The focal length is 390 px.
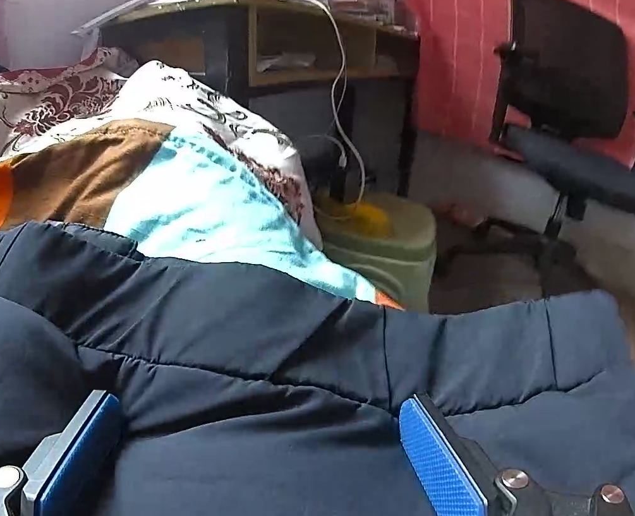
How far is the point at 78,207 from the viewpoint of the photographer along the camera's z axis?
0.237 metres

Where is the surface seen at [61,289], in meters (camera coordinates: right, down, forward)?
(-0.092, 0.010, 0.119)

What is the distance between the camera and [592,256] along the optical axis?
4.215ft

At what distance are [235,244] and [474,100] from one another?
1.337 m

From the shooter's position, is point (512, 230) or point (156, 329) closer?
point (156, 329)

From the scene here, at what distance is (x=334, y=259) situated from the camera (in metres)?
0.694

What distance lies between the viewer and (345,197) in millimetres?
695

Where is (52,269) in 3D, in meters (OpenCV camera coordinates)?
(-0.098, 0.002, 0.121)

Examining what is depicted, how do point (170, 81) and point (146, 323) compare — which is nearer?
point (146, 323)

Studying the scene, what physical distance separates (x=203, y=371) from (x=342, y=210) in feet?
1.979

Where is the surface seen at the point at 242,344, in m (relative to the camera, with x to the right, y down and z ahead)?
(-0.023, 0.027, 0.120)

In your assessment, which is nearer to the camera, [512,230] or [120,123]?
[120,123]

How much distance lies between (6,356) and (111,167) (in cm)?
19.4

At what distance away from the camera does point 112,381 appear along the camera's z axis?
0.355 ft

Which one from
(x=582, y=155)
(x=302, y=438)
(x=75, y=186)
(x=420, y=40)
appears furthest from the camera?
(x=420, y=40)

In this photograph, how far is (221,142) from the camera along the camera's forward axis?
340 mm

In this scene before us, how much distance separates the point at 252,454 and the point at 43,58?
78.7 cm

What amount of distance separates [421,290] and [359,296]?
0.472 meters

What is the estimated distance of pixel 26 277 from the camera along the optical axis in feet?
0.378

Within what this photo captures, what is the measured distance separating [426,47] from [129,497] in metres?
1.507

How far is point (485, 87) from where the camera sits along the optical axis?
1.211m

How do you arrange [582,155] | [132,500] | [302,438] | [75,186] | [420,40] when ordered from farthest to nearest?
1. [420,40]
2. [582,155]
3. [75,186]
4. [302,438]
5. [132,500]

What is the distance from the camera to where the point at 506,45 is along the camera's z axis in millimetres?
773
